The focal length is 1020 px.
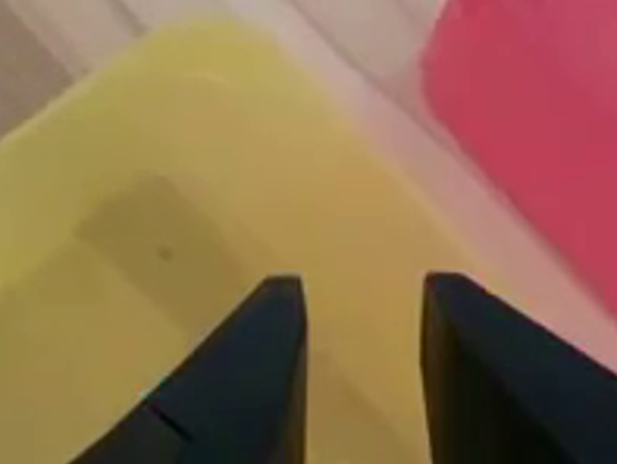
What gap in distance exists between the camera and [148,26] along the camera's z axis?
26.0cm

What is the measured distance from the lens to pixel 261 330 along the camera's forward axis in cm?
9.0

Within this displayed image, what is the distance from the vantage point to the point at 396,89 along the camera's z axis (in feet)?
0.90

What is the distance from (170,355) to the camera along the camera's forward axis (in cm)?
23.7

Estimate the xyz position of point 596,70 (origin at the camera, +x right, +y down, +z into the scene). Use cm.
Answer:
(8.3, -4.7, 29.2)

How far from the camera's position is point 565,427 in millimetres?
73

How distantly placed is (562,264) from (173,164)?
0.345ft

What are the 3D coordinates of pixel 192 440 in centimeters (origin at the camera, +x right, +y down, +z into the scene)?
(-0.8, 1.4, 6.9)

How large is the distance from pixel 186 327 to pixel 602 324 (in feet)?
0.36

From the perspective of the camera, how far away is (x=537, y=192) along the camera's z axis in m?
0.26

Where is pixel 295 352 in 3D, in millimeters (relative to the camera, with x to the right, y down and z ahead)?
(-1, 10, 86)

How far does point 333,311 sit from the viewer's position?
0.25 meters

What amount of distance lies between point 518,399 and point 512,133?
0.586 feet

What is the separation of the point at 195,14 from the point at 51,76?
4.2 centimetres

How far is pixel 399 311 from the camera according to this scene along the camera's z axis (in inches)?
10.01

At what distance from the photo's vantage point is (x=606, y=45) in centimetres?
29.5
